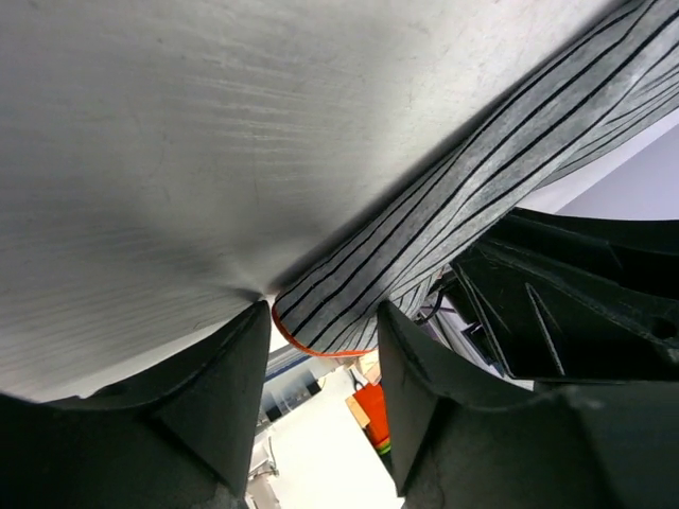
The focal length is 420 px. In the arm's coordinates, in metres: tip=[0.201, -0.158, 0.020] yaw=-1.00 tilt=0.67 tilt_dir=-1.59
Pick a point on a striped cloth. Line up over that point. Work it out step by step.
Striped cloth: at (609, 85)
Going straight down, the gripper lands at: (323, 307)
Gap right in the picture ~ 0.089 m
Gap up in the picture ~ 0.059 m
Picture right, in the arm's axes = (cos(yaw), sin(yaw)) = (cos(-1.00), sin(-1.00)) = (0.540, -0.841)
Picture up, in the arm's axes = (-sin(yaw), cos(yaw)) = (0.841, 0.540)
Move = gap right * picture right + gap up * picture up = 0.089 * (0.540, -0.841) + 0.059 * (0.841, 0.540) = (0.098, -0.043) m
Target = tip + move = (0.201, -0.158) + (0.098, -0.043) = (0.299, -0.201) m
Length of the move = sqrt(0.098**2 + (-0.043)**2) = 0.107 m
Lined up before the move (within 0.02 m)? 0.107 >= 0.02, so no
